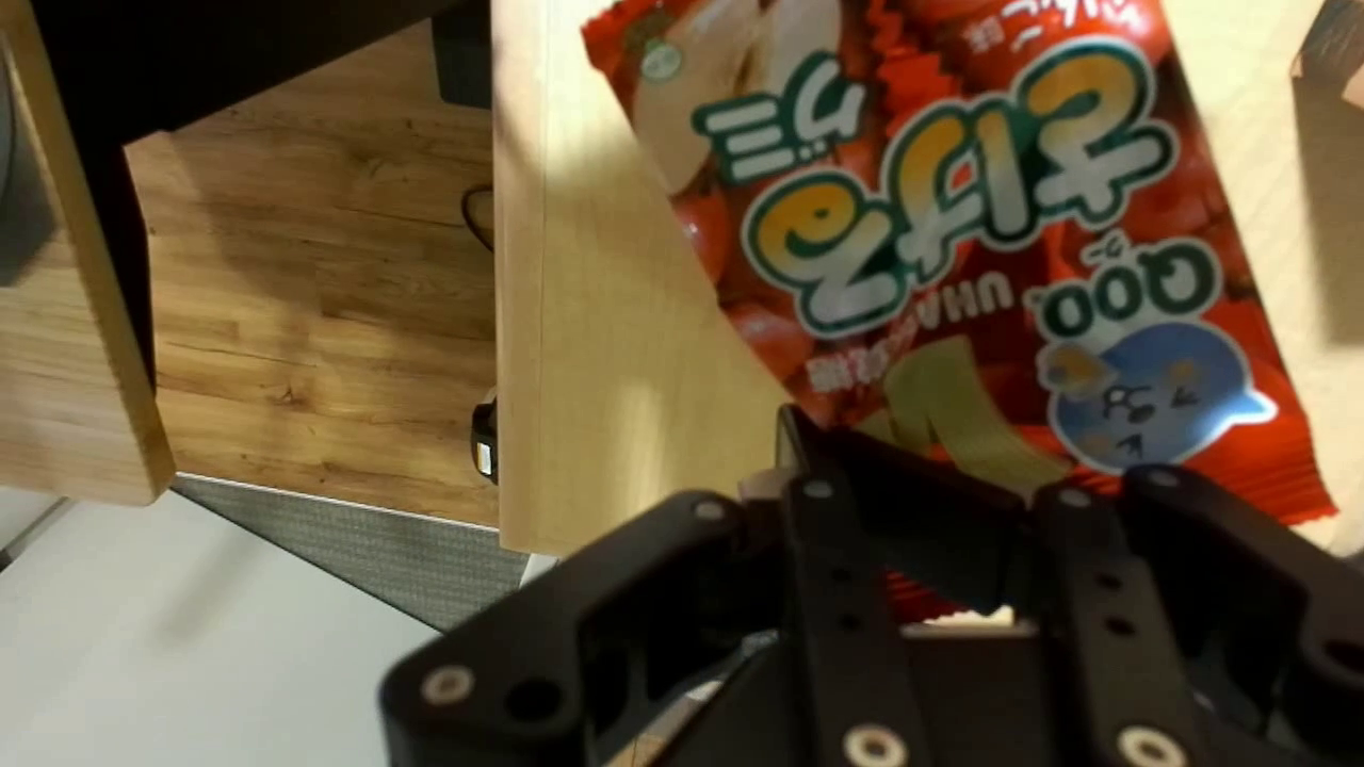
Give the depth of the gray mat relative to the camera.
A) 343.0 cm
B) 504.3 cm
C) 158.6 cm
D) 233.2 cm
C
